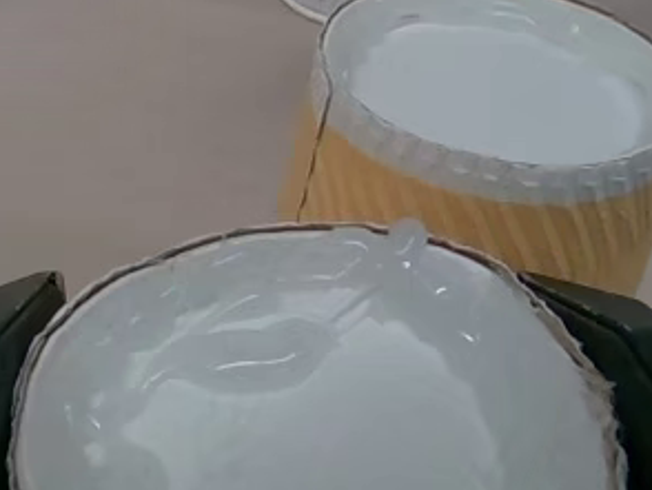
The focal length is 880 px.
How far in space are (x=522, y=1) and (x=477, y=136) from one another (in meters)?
0.04

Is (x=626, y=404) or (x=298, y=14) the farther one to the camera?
(x=298, y=14)

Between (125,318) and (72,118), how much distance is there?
0.18 meters

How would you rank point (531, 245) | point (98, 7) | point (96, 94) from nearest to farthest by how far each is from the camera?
point (531, 245), point (96, 94), point (98, 7)

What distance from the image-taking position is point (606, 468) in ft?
0.23

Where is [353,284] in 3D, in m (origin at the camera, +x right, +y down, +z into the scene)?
(0.002, 0.004, 0.083)

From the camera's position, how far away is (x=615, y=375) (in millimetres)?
79

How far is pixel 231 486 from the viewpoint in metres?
0.07

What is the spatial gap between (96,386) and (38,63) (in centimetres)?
21.9

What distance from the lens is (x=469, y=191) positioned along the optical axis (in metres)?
0.11

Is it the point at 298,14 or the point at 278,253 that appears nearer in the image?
the point at 278,253

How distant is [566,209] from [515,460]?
53 millimetres

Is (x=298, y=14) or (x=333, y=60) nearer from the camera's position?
(x=333, y=60)

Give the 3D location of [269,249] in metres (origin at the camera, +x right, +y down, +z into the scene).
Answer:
(-0.006, 0.000, 0.083)

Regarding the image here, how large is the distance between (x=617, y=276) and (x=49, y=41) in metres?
0.21

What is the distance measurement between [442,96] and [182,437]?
70 millimetres

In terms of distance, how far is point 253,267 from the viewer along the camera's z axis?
82 mm

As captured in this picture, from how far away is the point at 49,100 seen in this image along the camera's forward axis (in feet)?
0.82

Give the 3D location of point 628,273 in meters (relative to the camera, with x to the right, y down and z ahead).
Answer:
(0.045, 0.004, 0.138)

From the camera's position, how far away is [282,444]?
71 mm

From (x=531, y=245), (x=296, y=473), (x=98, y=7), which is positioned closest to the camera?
(x=296, y=473)

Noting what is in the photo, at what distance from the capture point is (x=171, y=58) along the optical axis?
0.901 feet

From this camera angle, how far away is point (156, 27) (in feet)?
0.95
